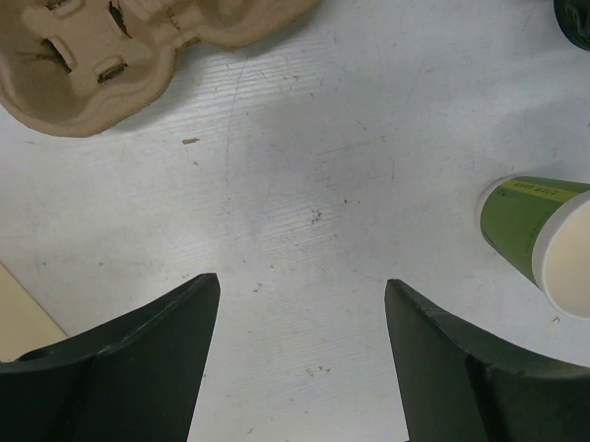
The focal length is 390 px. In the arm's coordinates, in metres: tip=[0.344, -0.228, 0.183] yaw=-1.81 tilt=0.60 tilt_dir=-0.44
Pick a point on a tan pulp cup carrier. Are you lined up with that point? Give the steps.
Tan pulp cup carrier: pixel (84, 63)
Where the gripper would land if lowered straight down: (281, 200)
Error right in the image ≈ -0.125 m
Error up in the image ≈ 0.097 m
Image right, in the arm's axes = (cos(yaw), sin(yaw)) = (cos(-1.81), sin(-1.81)) = (-0.237, -0.972)
Image up, in the arm's axes = (-sin(yaw), cos(yaw)) = (0.972, -0.237)
Move = error right × image right + error up × image up = -0.125 × (-0.237, -0.972) + 0.097 × (0.972, -0.237) = (0.124, 0.099) m
Target = tip + move = (0.344, -0.228) + (0.124, 0.099) = (0.468, -0.129) m
Distance to move = √(0.124² + 0.099²) = 0.159 m
Lined up (within 0.02 m)? 0.159 ≥ 0.02, so no
